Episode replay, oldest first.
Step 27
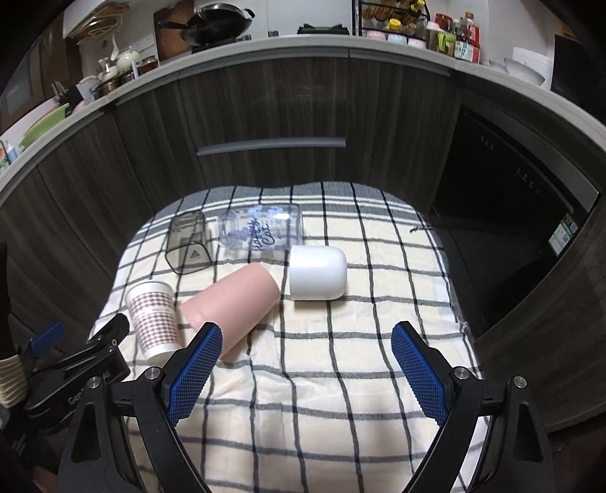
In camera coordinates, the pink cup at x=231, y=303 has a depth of 9 in.
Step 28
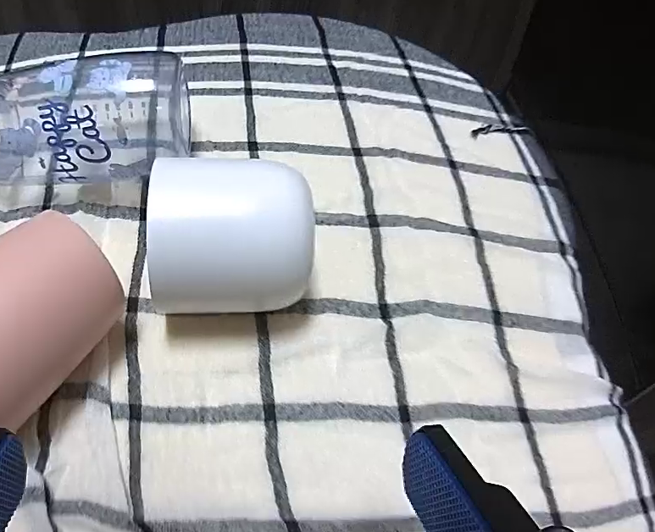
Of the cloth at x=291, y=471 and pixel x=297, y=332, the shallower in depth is the cloth at x=291, y=471.
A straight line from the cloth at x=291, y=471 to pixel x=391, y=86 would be 10 in long.
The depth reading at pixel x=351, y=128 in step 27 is 28 in.
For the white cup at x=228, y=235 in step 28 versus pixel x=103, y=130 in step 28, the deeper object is pixel x=103, y=130 in step 28.
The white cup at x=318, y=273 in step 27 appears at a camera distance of 10 in.
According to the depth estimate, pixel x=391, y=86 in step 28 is 14 in from the camera.
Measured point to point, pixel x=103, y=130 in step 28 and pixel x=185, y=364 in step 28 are 5 in apart.
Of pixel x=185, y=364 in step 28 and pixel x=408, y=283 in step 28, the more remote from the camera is pixel x=408, y=283 in step 28.
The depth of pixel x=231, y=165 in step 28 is 8 in.
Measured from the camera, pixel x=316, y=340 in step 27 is 10 in away.
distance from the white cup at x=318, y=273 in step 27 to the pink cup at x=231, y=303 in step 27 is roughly 4 in
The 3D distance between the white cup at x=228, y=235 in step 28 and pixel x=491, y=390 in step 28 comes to 5 in.
